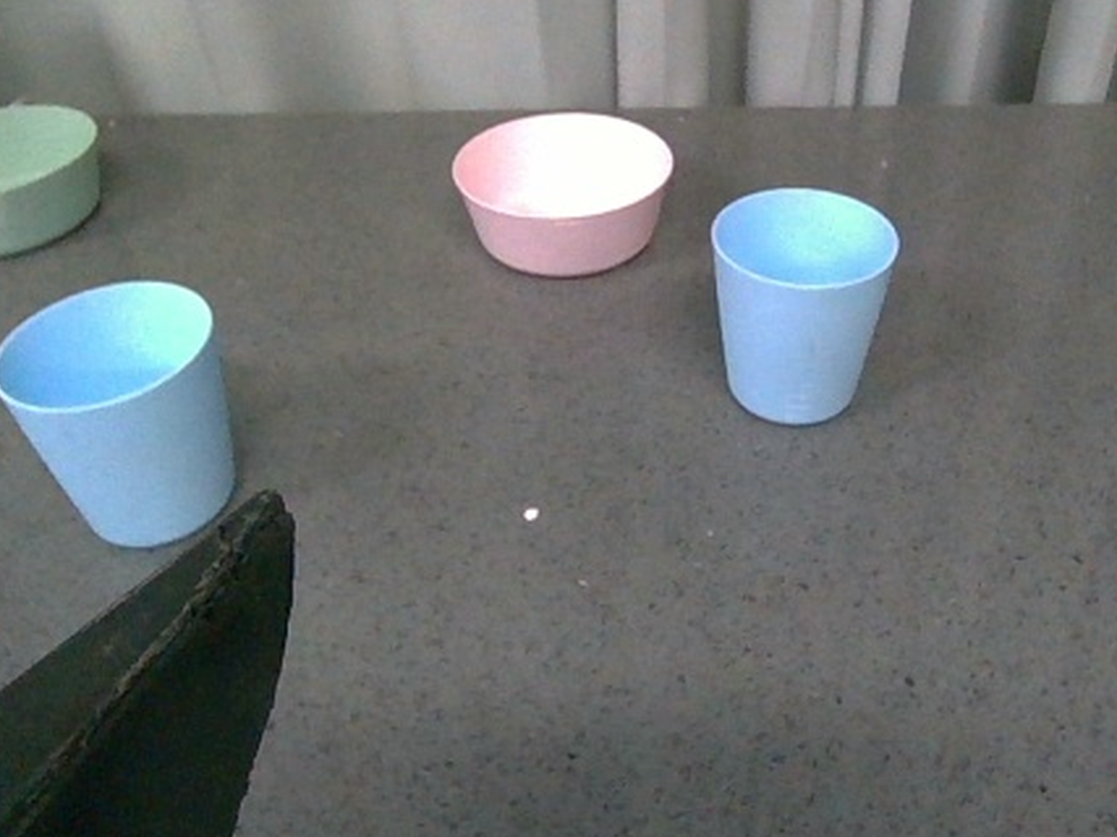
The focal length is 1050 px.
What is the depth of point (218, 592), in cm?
8.2
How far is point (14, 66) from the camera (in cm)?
75.6
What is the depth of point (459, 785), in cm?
31.9
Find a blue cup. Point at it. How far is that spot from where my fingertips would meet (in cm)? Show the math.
Where the fingertips would meet: pixel (715, 515), depth ~ 10.0 cm
Blue cup: pixel (804, 257), depth ~ 47.7 cm
Forward = object depth - fingertip depth = 47.7 - 10.0 = 37.7 cm
Right of the fingertips ~ 7.0 cm
Down from the fingertips ~ -3.4 cm
Total distance = sqrt(forward**2 + right**2 + down**2) = sqrt(37.7**2 + 7.0**2 + (-3.4)**2) = 38.5 cm
